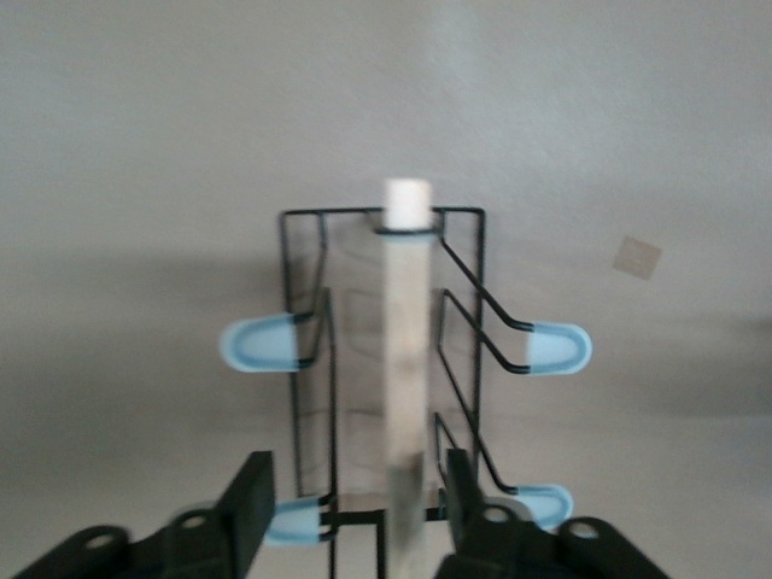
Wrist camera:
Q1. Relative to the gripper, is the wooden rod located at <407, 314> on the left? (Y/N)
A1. N.

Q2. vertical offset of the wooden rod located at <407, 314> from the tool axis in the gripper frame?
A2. Up 5.4 cm.

